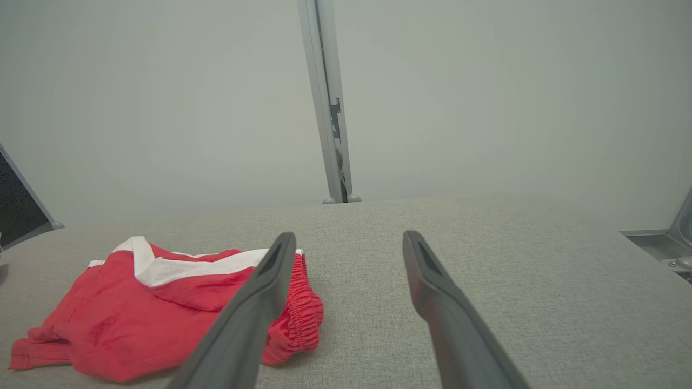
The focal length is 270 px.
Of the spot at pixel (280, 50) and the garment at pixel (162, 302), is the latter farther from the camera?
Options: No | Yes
No
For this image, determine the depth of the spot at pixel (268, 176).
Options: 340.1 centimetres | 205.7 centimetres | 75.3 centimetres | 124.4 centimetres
75.3 centimetres
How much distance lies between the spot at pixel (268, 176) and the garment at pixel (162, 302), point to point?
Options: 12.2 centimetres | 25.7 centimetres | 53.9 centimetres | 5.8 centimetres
53.9 centimetres
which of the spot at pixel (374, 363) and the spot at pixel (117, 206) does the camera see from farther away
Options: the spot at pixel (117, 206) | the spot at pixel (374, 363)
the spot at pixel (117, 206)
